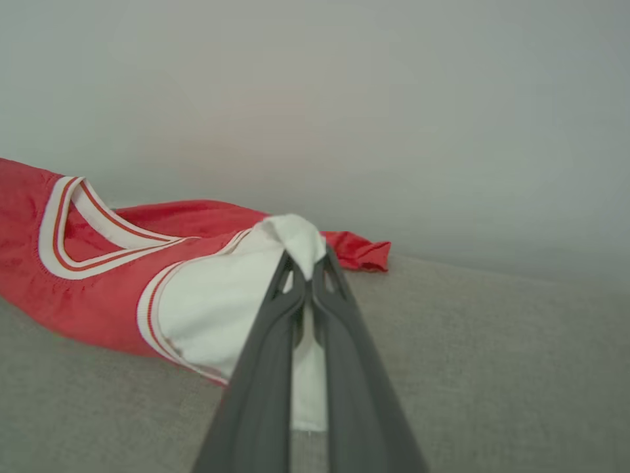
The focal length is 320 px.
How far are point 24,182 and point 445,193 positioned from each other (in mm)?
453

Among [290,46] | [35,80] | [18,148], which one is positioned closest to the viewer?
[290,46]

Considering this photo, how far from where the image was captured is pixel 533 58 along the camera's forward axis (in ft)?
0.95

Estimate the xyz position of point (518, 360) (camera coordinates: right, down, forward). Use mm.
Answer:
(138, 84, 219)

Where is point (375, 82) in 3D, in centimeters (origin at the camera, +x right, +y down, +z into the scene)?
(6.3, -16.2, 33.5)

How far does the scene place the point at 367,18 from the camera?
298 millimetres

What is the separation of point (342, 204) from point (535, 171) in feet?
0.76

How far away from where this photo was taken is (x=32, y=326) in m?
0.25

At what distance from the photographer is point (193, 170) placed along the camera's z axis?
1.572ft

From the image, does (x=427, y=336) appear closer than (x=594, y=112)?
Yes

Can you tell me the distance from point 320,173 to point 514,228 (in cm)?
26.2

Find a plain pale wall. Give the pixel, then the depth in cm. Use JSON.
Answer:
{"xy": [409, 98], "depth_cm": 33.9}

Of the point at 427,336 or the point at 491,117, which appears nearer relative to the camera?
the point at 427,336

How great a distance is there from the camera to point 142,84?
0.40 metres

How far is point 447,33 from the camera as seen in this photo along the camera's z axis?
0.956 feet

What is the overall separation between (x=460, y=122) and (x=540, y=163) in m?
0.10

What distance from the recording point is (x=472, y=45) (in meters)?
0.29

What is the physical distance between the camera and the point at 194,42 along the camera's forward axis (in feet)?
1.14
